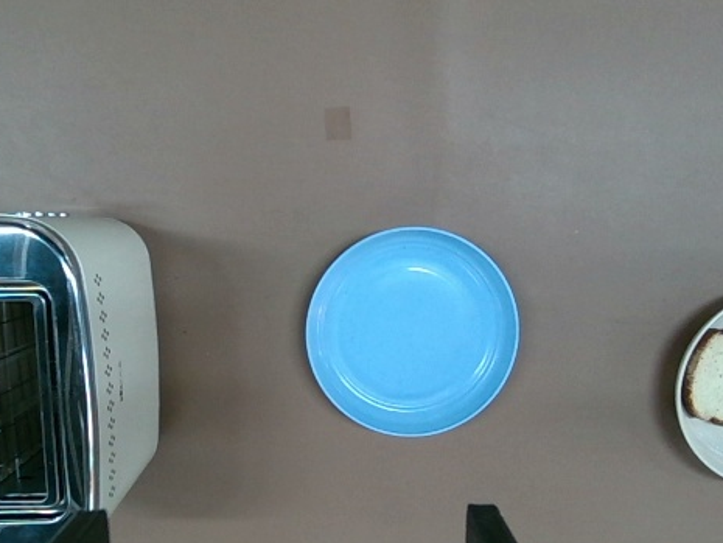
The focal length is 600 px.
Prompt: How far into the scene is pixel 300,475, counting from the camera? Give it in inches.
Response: 23.2 inches.

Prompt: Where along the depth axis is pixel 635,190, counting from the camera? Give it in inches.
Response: 23.1 inches.

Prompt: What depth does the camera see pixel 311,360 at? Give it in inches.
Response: 21.9 inches.

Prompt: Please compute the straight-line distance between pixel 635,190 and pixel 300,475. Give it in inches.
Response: 16.7 inches.

